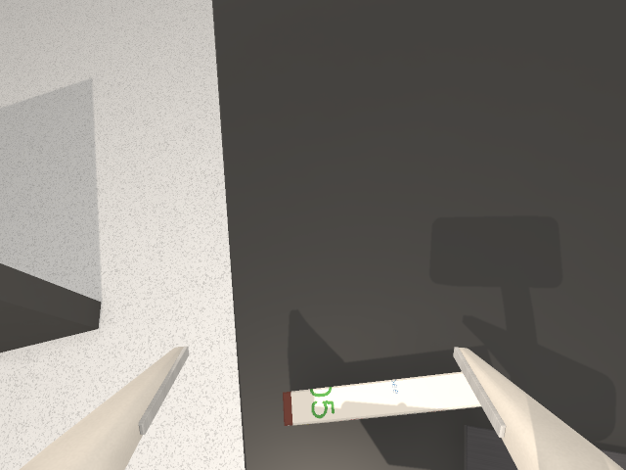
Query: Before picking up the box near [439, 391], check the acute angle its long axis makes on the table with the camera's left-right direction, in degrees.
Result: 5
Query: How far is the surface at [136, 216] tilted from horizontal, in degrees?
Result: 0
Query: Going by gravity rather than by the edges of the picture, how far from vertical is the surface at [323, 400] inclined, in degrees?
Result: 90
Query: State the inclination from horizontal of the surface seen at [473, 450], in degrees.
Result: 0
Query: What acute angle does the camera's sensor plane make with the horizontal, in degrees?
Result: 29
